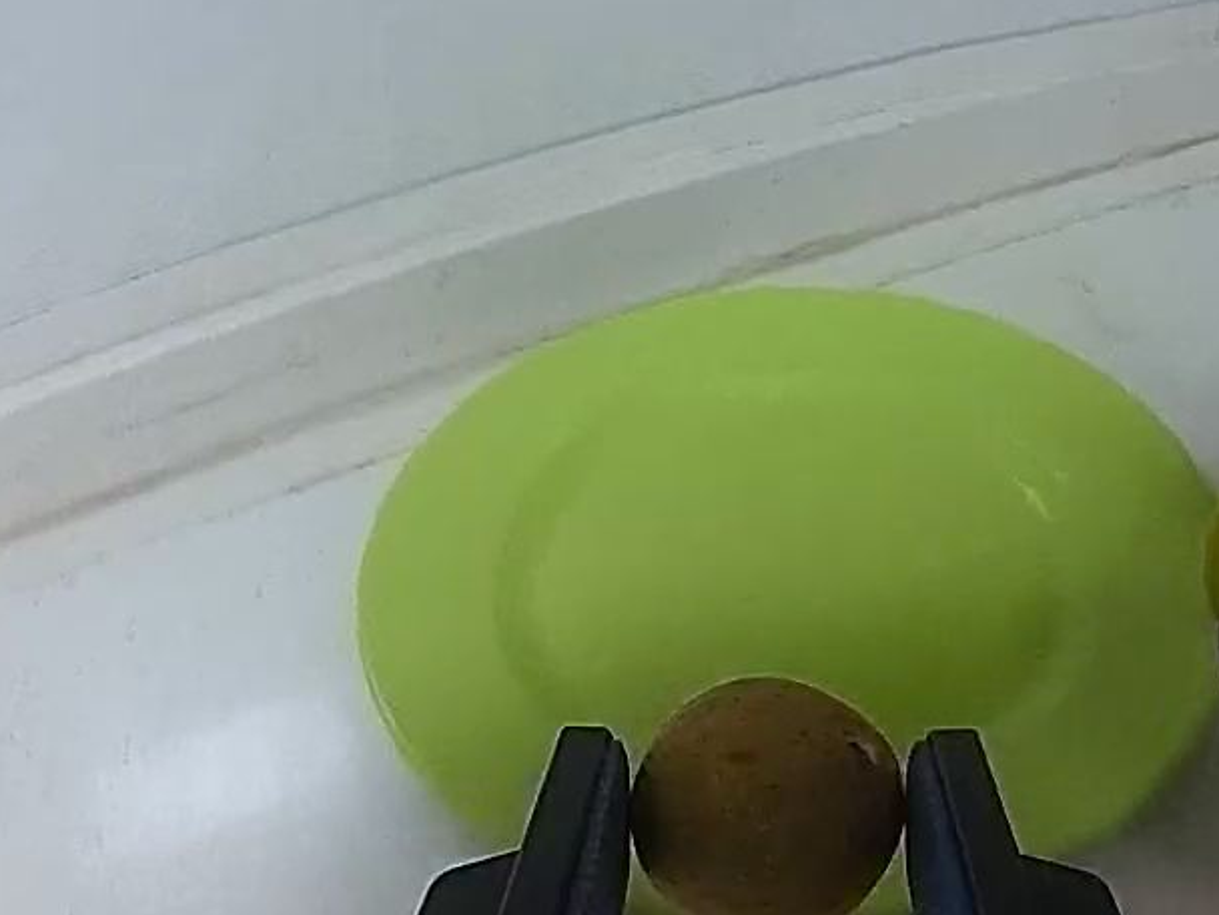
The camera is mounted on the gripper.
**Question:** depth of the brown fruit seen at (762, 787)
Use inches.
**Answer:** 4.4 in

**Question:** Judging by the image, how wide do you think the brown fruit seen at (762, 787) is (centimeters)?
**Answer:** 2.6 cm

